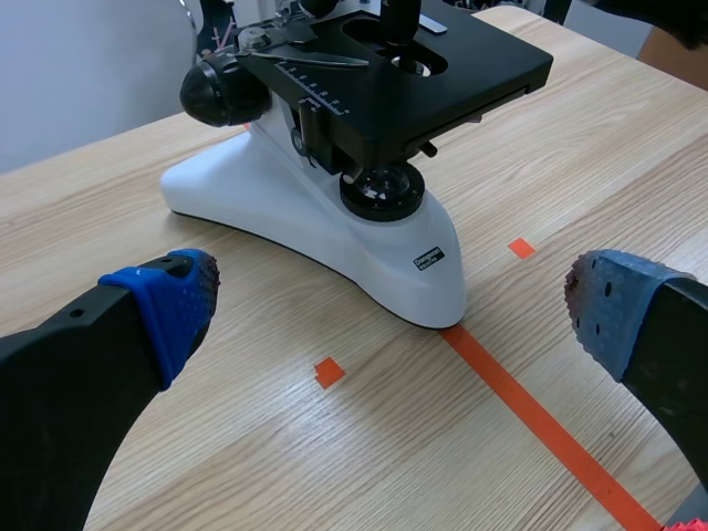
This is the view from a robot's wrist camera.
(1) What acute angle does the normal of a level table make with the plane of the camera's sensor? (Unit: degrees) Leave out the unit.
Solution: 51
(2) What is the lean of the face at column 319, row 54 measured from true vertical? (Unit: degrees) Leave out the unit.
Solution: 88
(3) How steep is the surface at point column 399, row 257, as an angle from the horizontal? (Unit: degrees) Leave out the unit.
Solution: 22
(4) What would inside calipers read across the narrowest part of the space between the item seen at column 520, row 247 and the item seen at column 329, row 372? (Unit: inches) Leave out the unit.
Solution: 7.8
